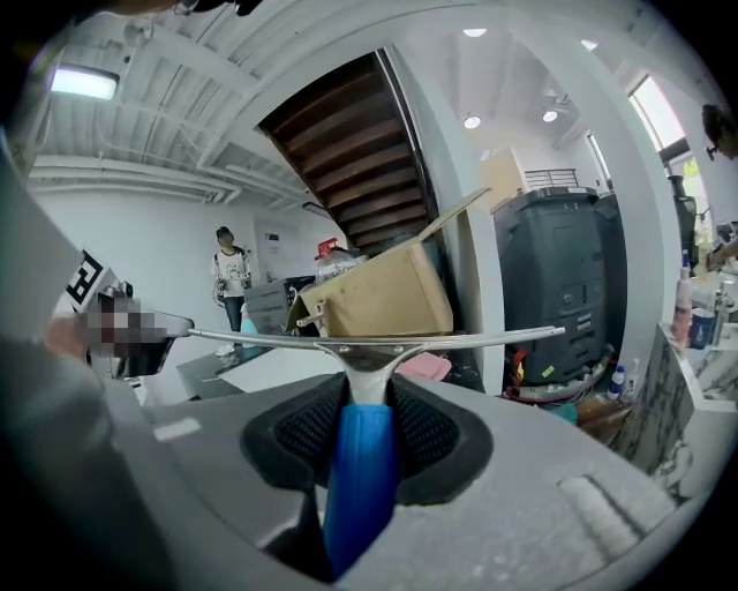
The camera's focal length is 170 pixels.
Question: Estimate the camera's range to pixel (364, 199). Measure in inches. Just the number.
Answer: 79.0

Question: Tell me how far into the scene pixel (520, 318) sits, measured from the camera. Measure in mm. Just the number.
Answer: 675

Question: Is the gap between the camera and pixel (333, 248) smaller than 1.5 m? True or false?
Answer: True

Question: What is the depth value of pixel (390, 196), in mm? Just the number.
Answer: 1960

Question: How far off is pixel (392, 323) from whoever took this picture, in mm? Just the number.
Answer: 585

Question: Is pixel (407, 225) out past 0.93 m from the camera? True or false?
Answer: True

